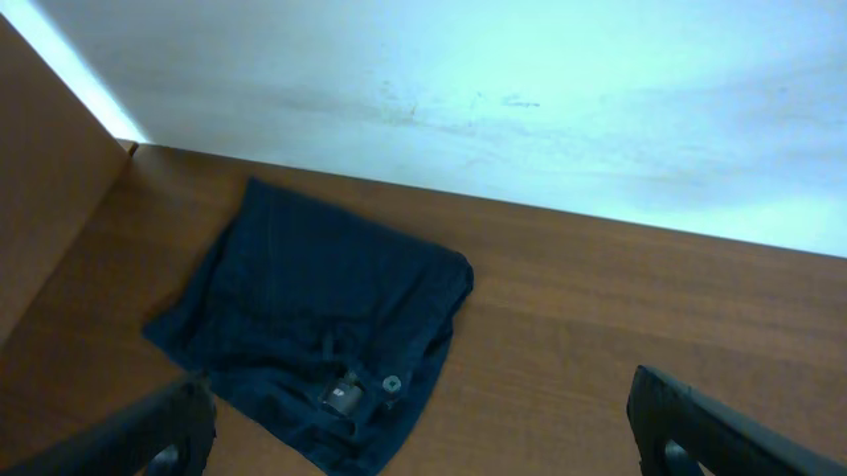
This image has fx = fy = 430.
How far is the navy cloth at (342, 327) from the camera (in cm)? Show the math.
Real size ≈ 30.2 cm
Opposite edges: (218, 238), (430, 390)
Apparent size = sqrt((430 - 218)^2 + (390 - 238)^2) = 261 px
Depth = focal length * real size / apparent size = 430 * 30.2 / 261 = 49.8 cm
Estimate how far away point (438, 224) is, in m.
0.563
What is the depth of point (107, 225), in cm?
55.9
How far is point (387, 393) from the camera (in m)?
0.422
